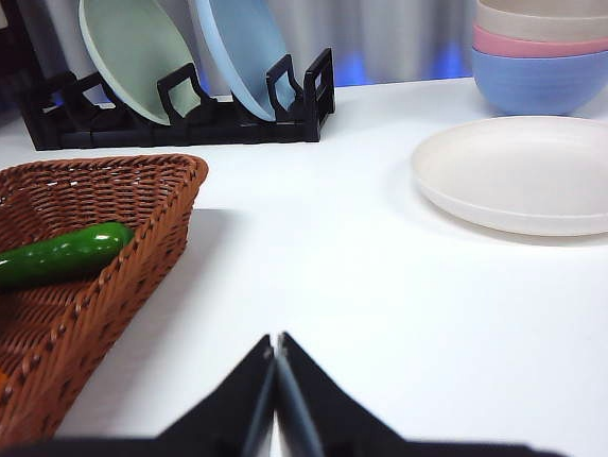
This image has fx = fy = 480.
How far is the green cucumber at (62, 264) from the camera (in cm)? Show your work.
Physical span ≈ 3.2 cm
Edge pixels: (54, 237), (67, 281)
Span in pixels = √((67 - 54)² + (281 - 237)²) = 46 px
Distance = focal length · physical span / span in pixels = 480 · 3.2 / 46 = 33.4 cm
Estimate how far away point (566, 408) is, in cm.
22.7
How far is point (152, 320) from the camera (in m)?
0.324
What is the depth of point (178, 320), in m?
0.320
